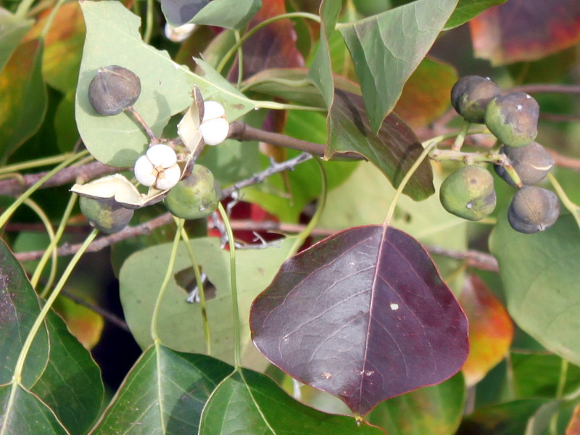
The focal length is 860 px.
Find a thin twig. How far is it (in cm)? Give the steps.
Pixel: (103, 240)
Edge pixels: (19, 260), (172, 220)
Size in pixels = sqrt((172 - 19)**2 + (260 - 220)**2) = 158 px
Real size ~ 4.4 cm
Distance = focal length * real size / size in pixels = 860 * 4.4 / 158 = 23.9 cm
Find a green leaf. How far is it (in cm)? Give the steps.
Pixel: (190, 315)
Edge pixels: (123, 304), (265, 287)
Size in pixels = sqrt((265 - 123)**2 + (304 - 287)**2) = 143 px
Real size ~ 3.7 cm
Distance = focal length * real size / size in pixels = 860 * 3.7 / 143 = 22.3 cm
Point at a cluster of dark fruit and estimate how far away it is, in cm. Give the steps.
Pixel: (180, 197)
Edge pixels: (97, 71), (181, 217)
Size in pixels = sqrt((181 - 97)**2 + (217 - 71)**2) = 168 px
Real size ~ 3.5 cm
Distance = focal length * real size / size in pixels = 860 * 3.5 / 168 = 17.9 cm
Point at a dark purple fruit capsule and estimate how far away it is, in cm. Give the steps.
Pixel: (526, 163)
Edge pixels: (495, 167), (553, 160)
Size in pixels = sqrt((553 - 495)**2 + (167 - 160)**2) = 58 px
Real size ~ 1.3 cm
Distance = focal length * real size / size in pixels = 860 * 1.3 / 58 = 19.3 cm
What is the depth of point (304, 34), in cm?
27.2
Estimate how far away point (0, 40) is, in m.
0.23
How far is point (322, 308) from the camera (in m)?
0.18
